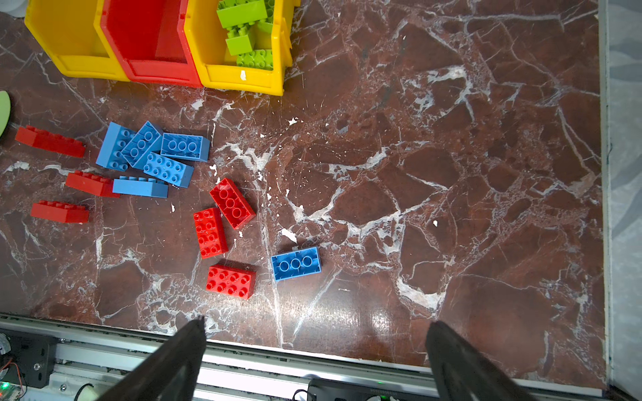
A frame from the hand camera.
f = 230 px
> Suppose a haze effect is added that grows stronger toward the bottom of the picture; which of the blue brick @ <181, 146> or the red lego @ <235, 208> looks hazier?
Options: the red lego | the blue brick
the red lego
> Moving your eyes downward from the top of the picture, which do you hit first: the red lego @ <235, 208> or the blue brick @ <181, 146>?
Options: the red lego | the blue brick
the blue brick
